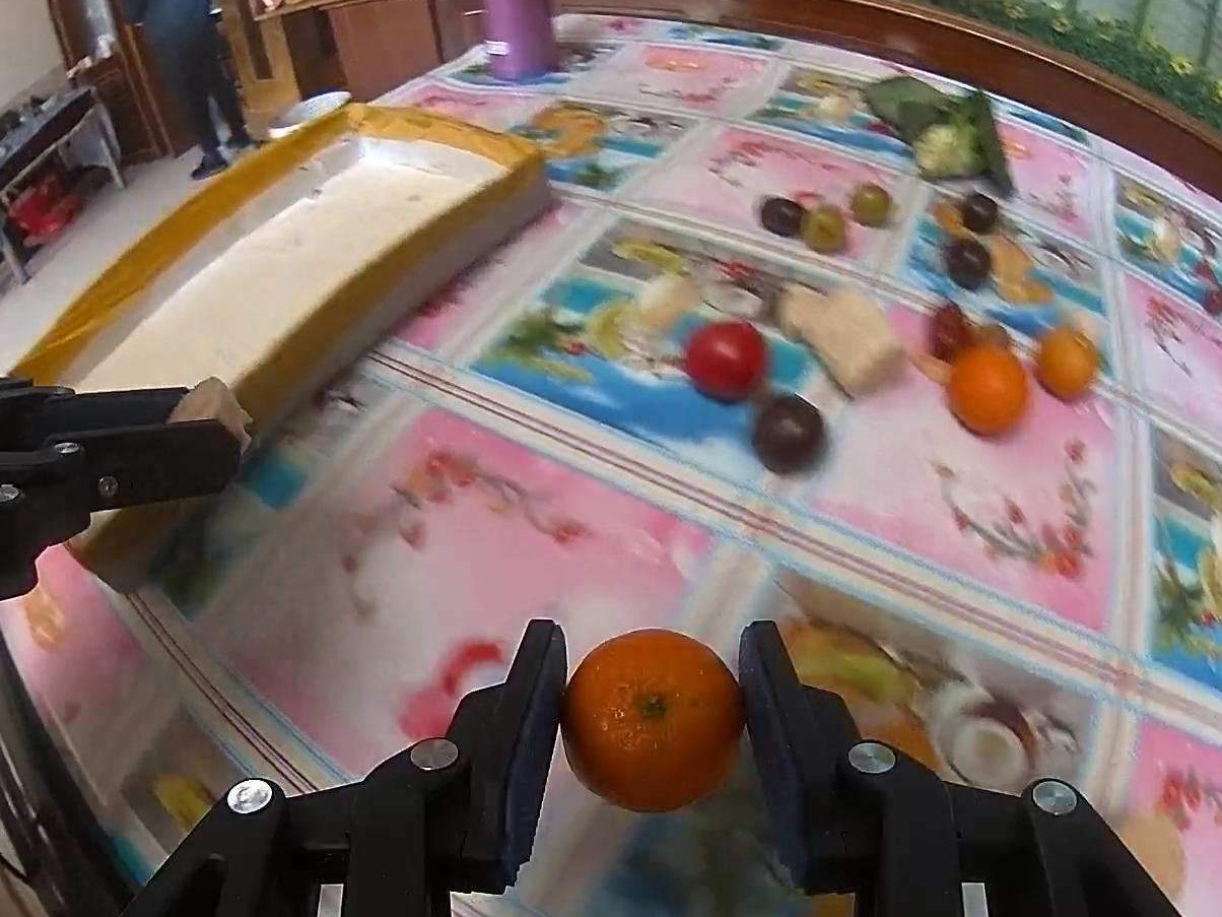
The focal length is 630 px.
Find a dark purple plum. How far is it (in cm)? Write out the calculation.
Pixel: (788, 431)
Endpoints: (789, 393), (789, 475)
Size in pixels = 475 - 393 = 82 px
Actual size ≈ 2.8 cm
Distance = focal length * actual size / size in pixels = 630 * 2.8 / 82 = 21.5 cm
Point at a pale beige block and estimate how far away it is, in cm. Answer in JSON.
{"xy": [849, 334], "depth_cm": 21.9}
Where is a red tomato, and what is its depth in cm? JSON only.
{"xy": [727, 357], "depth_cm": 21.6}
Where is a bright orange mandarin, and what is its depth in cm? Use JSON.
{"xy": [653, 720], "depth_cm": 9.9}
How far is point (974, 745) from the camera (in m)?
0.15
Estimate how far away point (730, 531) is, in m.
0.20
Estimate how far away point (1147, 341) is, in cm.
26.2
